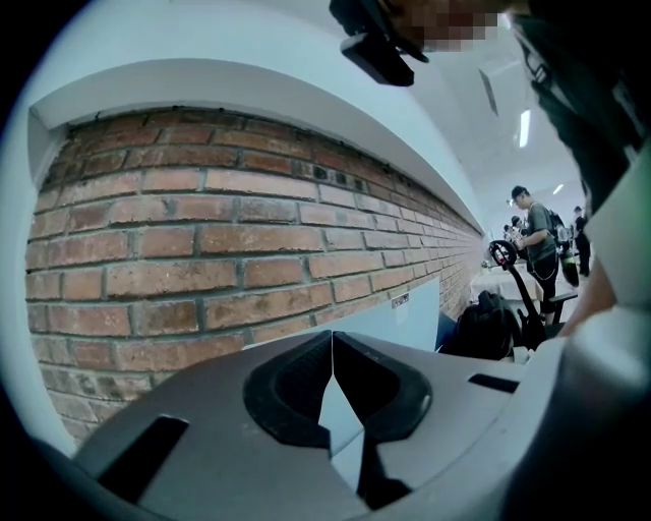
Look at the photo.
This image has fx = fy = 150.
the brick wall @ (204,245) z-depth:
8.1 inches.
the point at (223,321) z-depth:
8.0 inches.
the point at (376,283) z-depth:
15.7 inches.
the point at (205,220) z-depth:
8.3 inches.
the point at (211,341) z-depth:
7.4 inches.
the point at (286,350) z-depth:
3.0 inches.
